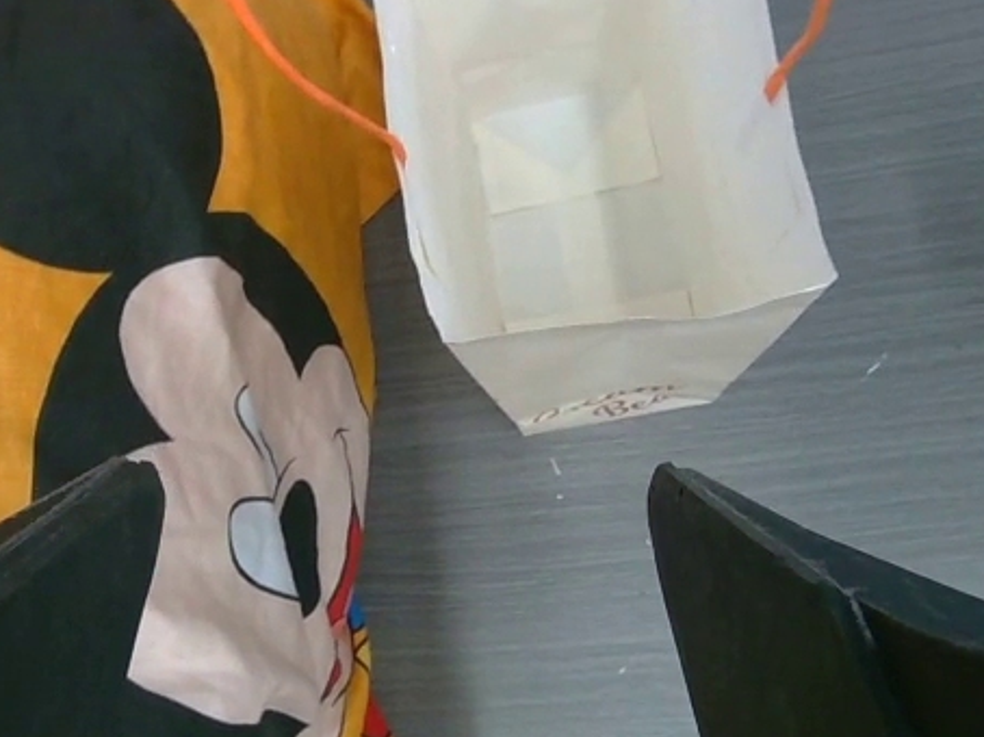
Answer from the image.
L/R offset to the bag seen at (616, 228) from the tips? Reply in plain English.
It comes to 4.9 inches right.
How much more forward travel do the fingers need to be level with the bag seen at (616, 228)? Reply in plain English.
12.6 inches forward.
